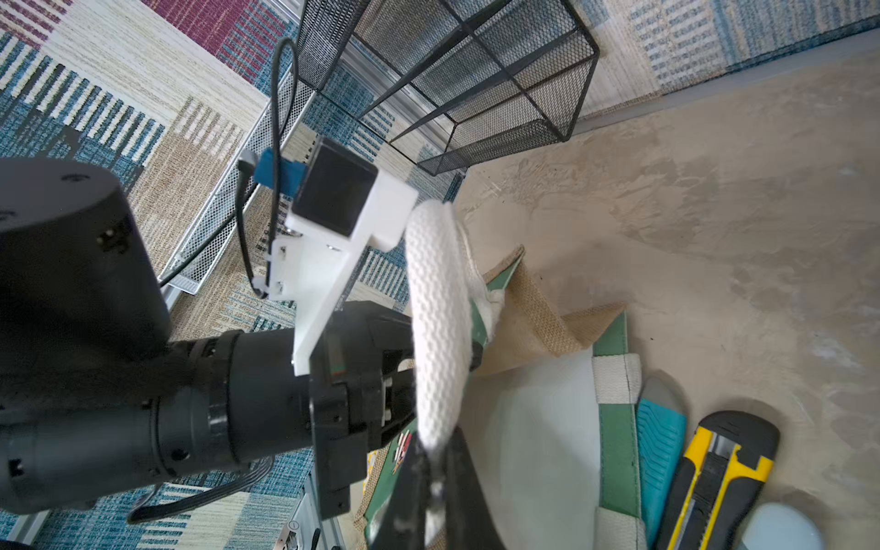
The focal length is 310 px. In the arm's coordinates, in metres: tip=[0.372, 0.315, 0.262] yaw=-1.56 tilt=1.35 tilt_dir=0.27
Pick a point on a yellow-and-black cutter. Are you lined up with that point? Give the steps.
Yellow-and-black cutter: pixel (725, 464)
Spot straight below the gripper: (698, 528)
Gap right in the image ≈ 0.032 m
Gap up in the image ≈ 0.029 m
Image right, in the arm's axes = (cos(yaw), sin(yaw)) = (cos(-1.56), sin(-1.56)) = (0.011, -1.000)
Image up, in the arm's axes = (-sin(yaw), cos(yaw)) = (1.000, 0.011)
Move = gap right * image right + gap up * image up = 0.032 * (0.011, -1.000) + 0.029 * (1.000, 0.011) = (0.029, -0.032) m
Goal = tip + move = (0.372, 0.315) + (0.029, -0.032) = (0.401, 0.283) m
Distance to move = sqrt(0.029^2 + (-0.032)^2) = 0.043 m
Lined up (within 0.02 m)? 0.043 >= 0.02, so no
